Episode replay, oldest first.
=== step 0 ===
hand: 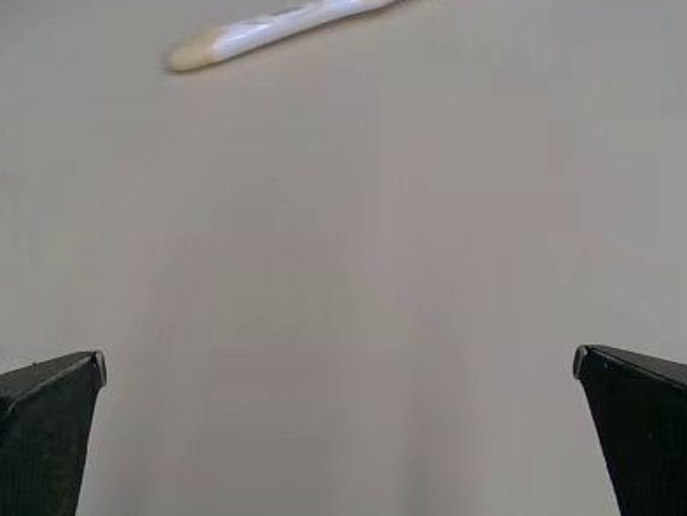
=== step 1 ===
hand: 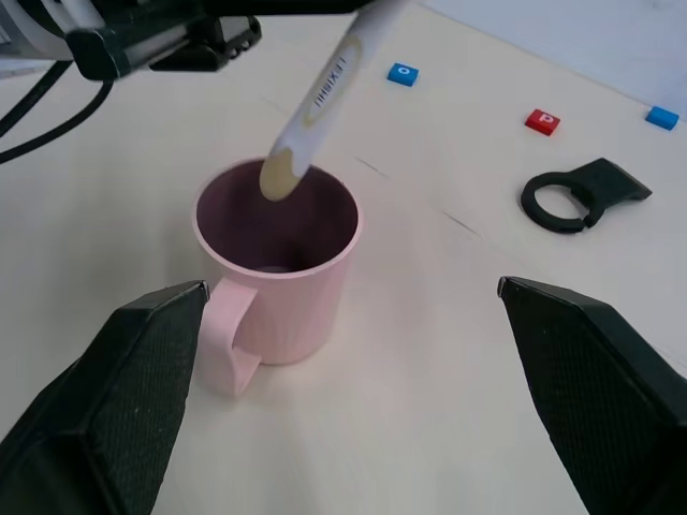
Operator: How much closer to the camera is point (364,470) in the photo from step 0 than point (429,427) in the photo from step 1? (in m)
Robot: 0.06 m.
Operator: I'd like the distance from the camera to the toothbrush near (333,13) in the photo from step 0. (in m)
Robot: Approximately 0.32 m.
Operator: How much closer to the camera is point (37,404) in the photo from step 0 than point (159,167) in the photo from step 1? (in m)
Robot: 0.28 m.
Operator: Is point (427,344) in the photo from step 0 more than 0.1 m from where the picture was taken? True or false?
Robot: True.
